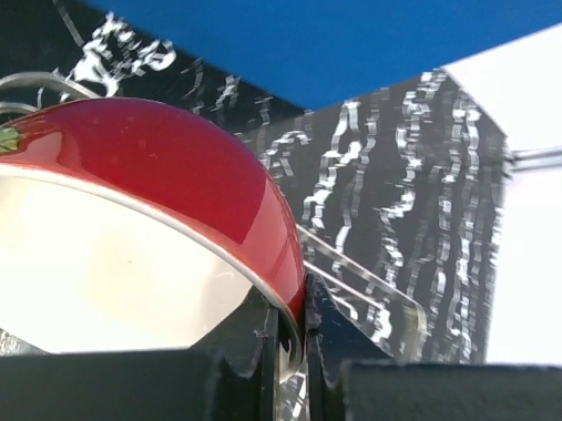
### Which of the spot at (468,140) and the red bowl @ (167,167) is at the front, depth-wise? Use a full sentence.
Looking at the spot at (468,140) and the red bowl @ (167,167), what sits nearer the lens is the red bowl @ (167,167).

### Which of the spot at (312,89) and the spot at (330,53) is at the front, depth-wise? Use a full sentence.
Looking at the spot at (312,89) and the spot at (330,53), what sits nearer the lens is the spot at (330,53).

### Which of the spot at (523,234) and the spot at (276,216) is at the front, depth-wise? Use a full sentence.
Looking at the spot at (523,234) and the spot at (276,216), what sits nearer the lens is the spot at (276,216).

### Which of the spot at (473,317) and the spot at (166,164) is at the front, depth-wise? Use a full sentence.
Looking at the spot at (473,317) and the spot at (166,164), what sits nearer the lens is the spot at (166,164).

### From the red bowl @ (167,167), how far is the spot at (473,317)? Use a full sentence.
Measured point to point, the red bowl @ (167,167) and the spot at (473,317) are 0.610 m apart.

